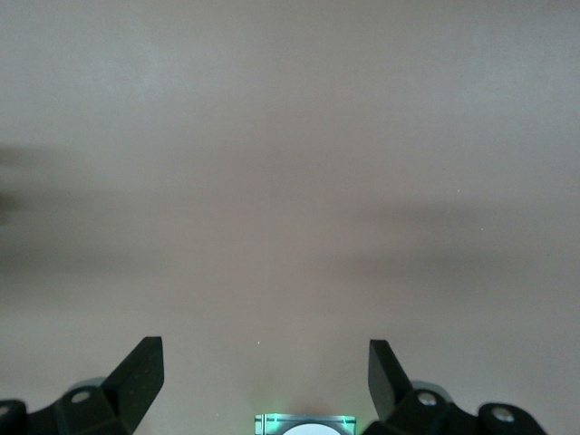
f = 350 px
camera range to point <241, 120> (cm)	52.2
line length point <323, 198> to point <38, 323> (cm)	54.1
viewer distance to point <172, 48> (cm)	49.8
point <535, 96> distance from lens (cm)	51.4
which nearer point <38, 323> vs point <480, 129>	point <480, 129>
